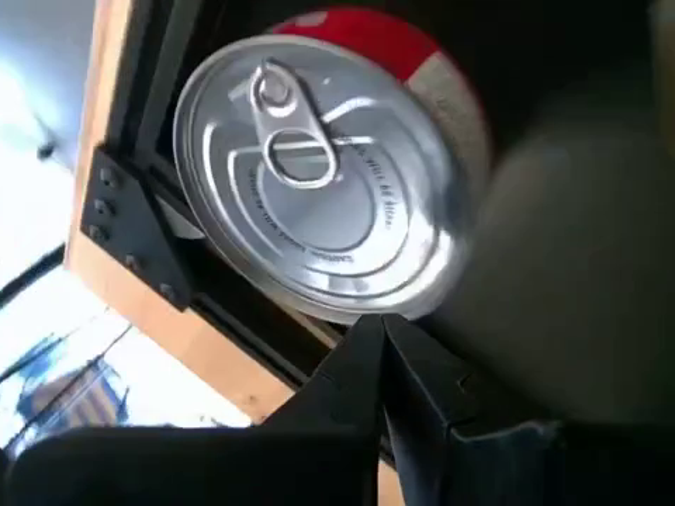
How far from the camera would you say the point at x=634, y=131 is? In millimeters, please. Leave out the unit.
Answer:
107
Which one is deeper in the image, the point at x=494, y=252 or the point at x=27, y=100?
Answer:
point at x=27, y=100
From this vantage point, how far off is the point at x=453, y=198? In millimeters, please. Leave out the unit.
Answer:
120
